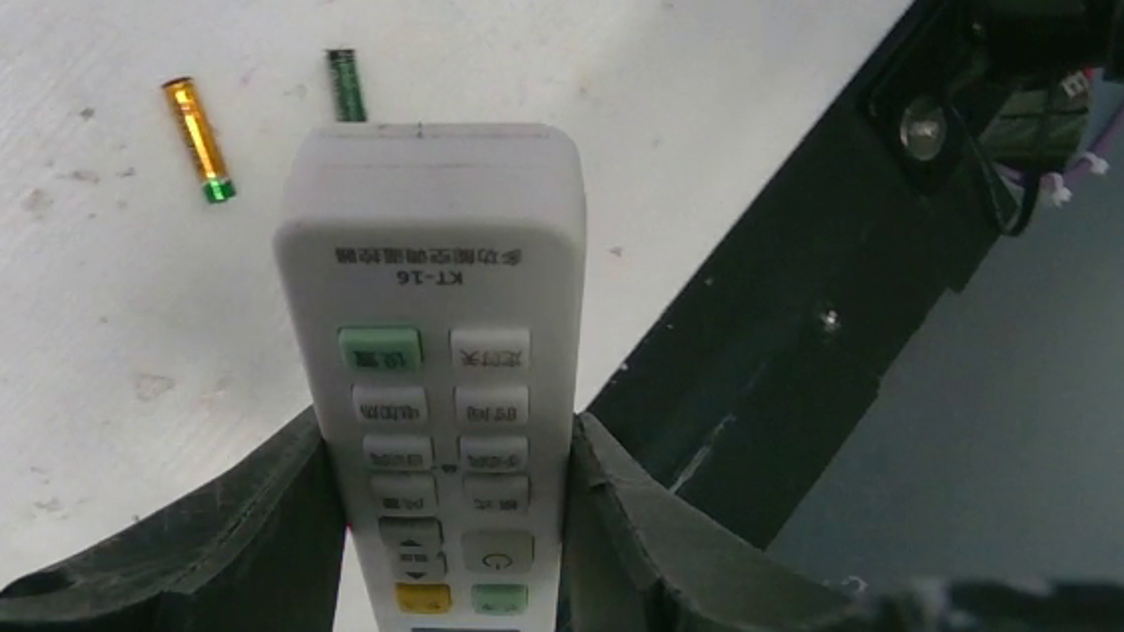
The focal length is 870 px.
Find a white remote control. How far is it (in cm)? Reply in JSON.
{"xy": [429, 244], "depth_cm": 9.2}
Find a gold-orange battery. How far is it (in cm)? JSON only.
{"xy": [182, 90], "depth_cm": 28.9}
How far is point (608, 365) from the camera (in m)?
0.382
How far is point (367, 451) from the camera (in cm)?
11.8
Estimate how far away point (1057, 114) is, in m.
0.471
